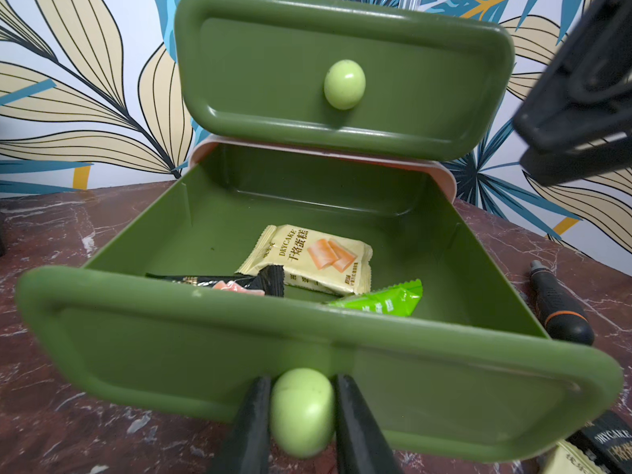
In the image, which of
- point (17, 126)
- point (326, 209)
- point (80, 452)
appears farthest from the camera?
point (17, 126)

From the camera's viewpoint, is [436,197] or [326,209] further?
[326,209]

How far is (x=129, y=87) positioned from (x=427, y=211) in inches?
18.29

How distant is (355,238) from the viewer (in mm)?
234

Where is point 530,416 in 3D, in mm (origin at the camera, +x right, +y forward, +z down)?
(74, 98, 58)

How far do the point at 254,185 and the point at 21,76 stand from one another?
370mm

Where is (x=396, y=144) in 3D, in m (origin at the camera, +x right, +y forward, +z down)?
(0.054, 0.183, -0.058)

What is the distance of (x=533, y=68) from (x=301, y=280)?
59.9 cm

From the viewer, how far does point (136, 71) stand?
1.309 ft

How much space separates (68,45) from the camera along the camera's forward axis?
1.128ft

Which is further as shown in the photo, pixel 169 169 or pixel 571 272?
pixel 169 169

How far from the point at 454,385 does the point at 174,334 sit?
9.2cm

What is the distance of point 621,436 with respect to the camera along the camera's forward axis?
20.1 cm

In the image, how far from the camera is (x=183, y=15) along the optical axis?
0.143 meters

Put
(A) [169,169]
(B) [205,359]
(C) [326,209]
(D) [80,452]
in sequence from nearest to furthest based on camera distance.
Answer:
(B) [205,359], (D) [80,452], (C) [326,209], (A) [169,169]

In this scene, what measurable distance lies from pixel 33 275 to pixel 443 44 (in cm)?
21.0

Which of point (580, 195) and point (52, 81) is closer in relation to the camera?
point (52, 81)

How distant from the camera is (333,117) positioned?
173 mm

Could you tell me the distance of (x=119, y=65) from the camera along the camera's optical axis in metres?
0.385

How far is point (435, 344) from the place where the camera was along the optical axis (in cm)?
8.1

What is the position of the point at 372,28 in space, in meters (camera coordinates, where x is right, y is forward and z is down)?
(0.031, 0.151, -0.109)

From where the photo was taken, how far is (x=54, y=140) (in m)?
0.374

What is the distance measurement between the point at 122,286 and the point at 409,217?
226 mm
